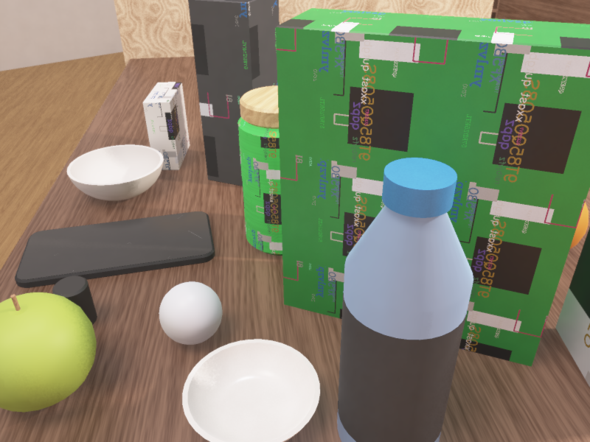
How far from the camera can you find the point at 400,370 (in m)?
0.24

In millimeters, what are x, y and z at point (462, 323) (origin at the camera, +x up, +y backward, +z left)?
(-47, -240, -77)

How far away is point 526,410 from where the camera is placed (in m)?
0.32

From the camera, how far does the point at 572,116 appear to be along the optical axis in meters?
0.26

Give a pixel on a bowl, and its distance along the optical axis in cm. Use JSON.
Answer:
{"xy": [251, 393], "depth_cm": 32.4}

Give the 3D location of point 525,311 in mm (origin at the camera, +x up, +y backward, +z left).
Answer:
(-56, -325, -143)

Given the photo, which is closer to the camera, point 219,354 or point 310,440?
point 310,440

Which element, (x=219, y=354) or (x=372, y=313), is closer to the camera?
(x=372, y=313)

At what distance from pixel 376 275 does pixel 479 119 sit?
111 millimetres

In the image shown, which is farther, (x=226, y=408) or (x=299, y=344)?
(x=299, y=344)

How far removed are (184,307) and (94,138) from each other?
1.379ft

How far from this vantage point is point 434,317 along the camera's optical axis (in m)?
0.22

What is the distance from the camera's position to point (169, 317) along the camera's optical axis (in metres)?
0.34

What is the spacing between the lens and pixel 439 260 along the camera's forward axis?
0.22 m

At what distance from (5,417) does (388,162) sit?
276 mm

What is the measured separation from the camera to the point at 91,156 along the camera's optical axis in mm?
566

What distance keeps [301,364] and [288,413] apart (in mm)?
30

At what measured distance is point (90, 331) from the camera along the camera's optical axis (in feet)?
1.05
